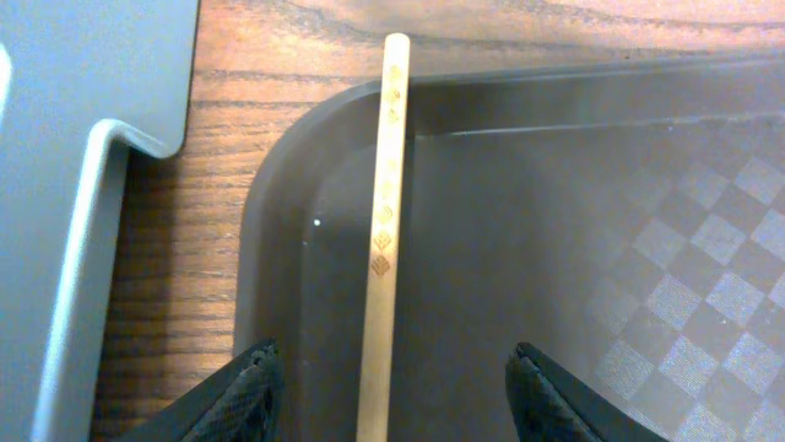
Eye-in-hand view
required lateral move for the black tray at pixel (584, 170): Right
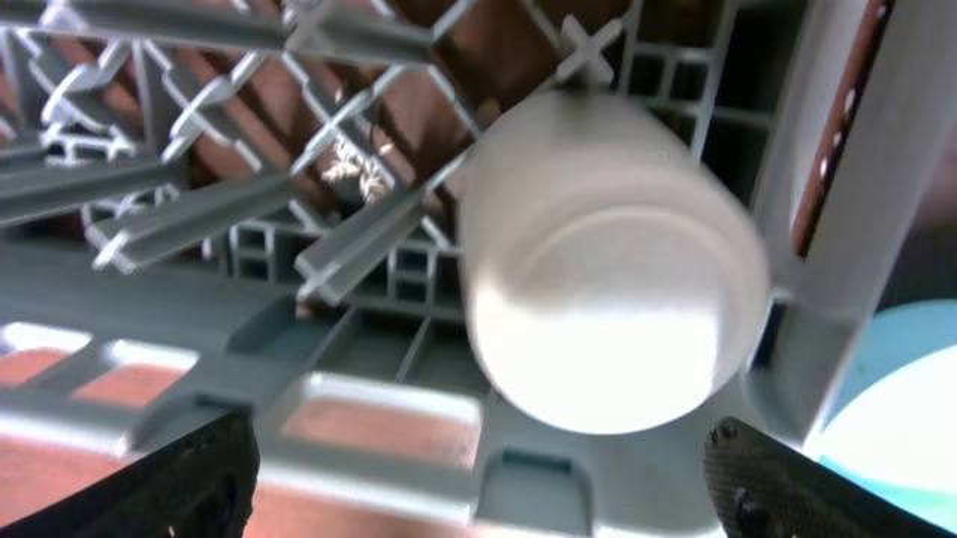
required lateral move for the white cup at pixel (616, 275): Right
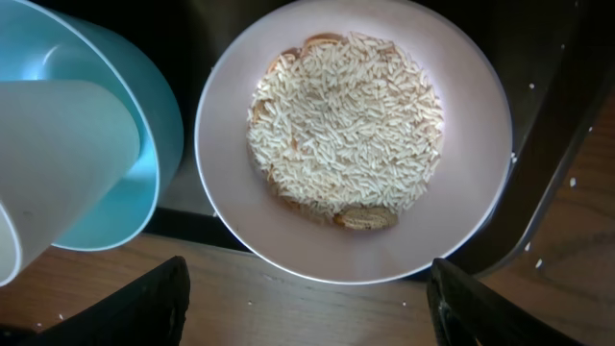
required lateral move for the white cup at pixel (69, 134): Left
